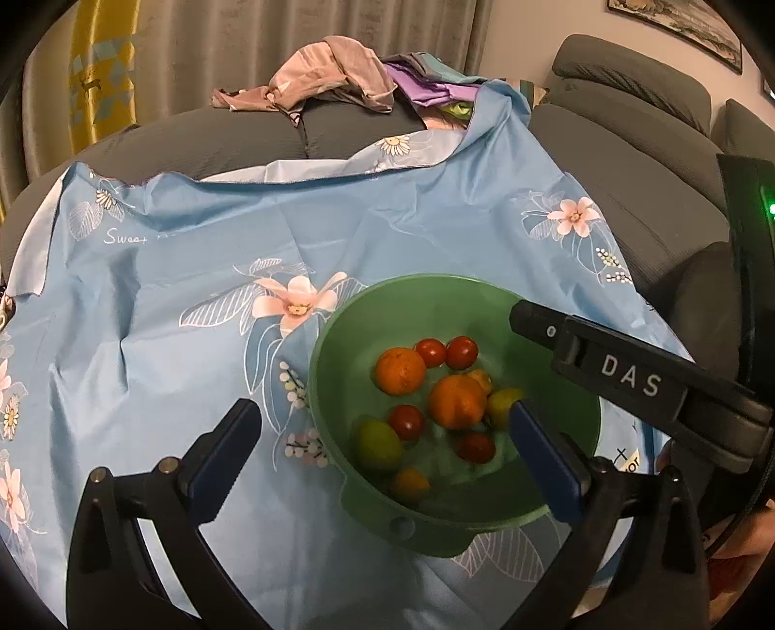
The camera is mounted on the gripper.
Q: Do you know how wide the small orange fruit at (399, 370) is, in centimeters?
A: 4.2 cm
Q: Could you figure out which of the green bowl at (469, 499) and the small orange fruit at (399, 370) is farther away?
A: the small orange fruit
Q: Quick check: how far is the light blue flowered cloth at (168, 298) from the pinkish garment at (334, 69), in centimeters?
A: 49.3 cm
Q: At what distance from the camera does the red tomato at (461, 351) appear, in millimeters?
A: 260 mm
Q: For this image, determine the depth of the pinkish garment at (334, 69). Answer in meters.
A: 0.411 m
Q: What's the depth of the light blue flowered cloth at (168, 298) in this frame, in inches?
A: 11.2 in
